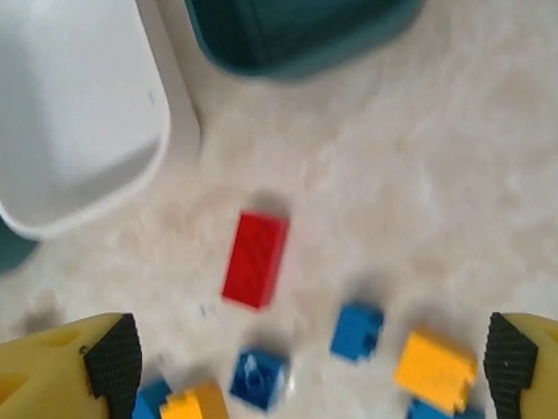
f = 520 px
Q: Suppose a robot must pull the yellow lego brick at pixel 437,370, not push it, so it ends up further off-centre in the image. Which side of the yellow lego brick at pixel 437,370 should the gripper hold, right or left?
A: right
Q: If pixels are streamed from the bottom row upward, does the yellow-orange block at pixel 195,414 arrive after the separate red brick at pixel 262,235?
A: no
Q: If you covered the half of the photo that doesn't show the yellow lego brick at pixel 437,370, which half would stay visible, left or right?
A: right
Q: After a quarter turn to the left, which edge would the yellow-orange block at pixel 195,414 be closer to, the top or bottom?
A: bottom
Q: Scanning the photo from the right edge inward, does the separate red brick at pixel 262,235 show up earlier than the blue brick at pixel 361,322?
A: no
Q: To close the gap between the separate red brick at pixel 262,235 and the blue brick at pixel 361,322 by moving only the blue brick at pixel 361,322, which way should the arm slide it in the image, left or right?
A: left
